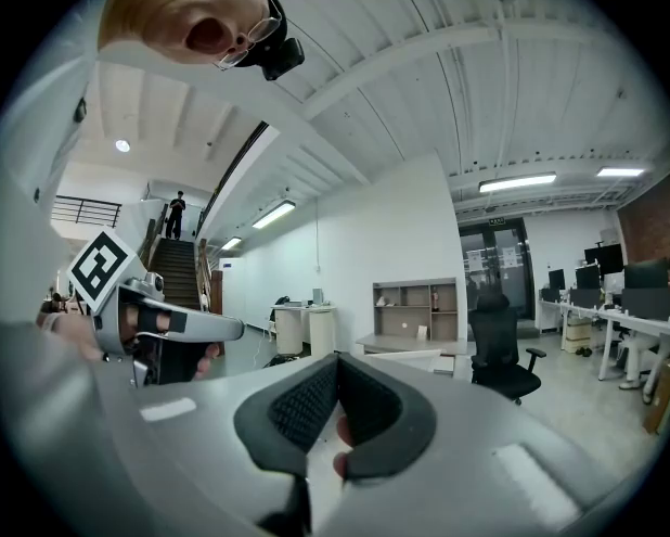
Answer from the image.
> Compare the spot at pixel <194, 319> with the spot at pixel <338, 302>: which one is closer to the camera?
the spot at pixel <194, 319>
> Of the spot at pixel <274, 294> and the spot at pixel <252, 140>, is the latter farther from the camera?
no
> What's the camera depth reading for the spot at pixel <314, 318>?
approx. 189 centimeters
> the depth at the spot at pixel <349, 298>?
approx. 215 centimeters
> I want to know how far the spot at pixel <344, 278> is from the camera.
approx. 224 centimeters
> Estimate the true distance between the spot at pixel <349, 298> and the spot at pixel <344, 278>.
approx. 29 centimeters
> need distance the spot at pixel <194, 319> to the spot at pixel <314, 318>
approx. 186 centimeters
